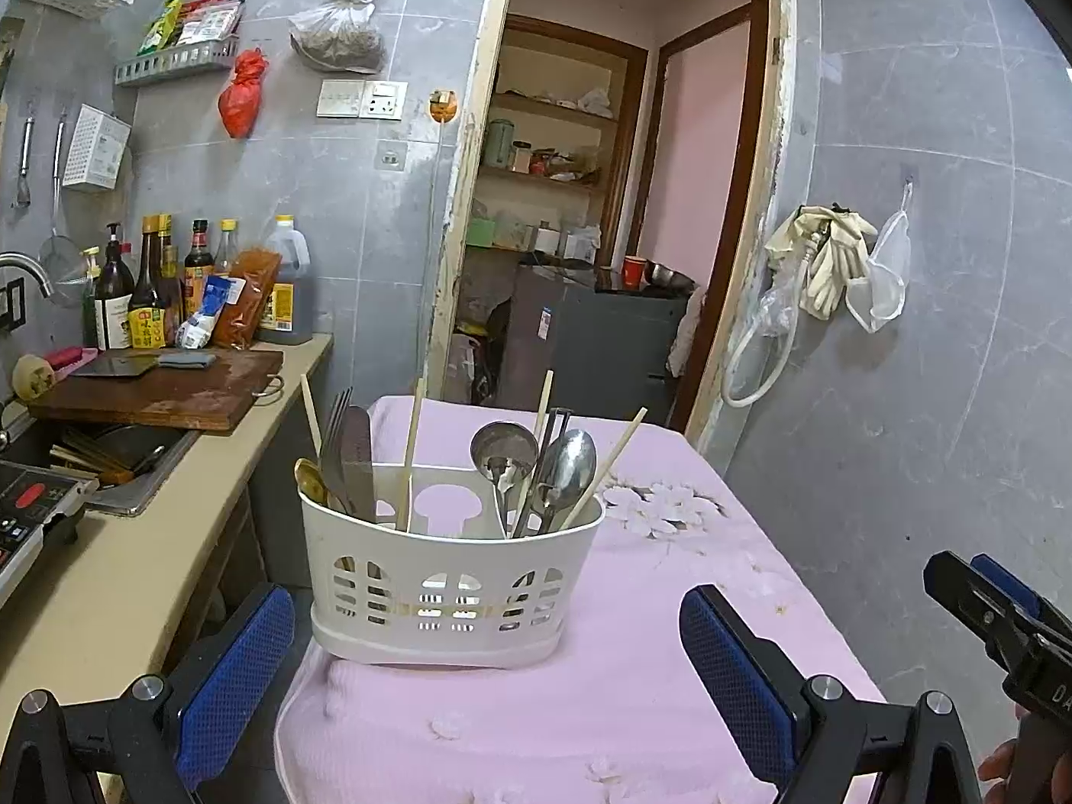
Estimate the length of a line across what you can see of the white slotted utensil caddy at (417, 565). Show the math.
True size ~ 17.1 cm
Endpoints: (309, 562), (580, 570)
Size in pixels = sqrt((580 - 309)**2 + (570 - 562)**2) = 271 px
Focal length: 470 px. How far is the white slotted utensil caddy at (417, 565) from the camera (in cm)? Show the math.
Depth = focal length * true size / size in pixels = 470 * 17.1 / 271 = 29.7 cm
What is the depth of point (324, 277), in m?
0.873
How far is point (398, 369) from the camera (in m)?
1.000
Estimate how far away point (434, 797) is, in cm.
21.4
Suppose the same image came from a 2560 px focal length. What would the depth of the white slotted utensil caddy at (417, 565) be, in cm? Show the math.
Depth = focal length * true size / size in pixels = 2560 * 17.1 / 271 = 161.5 cm
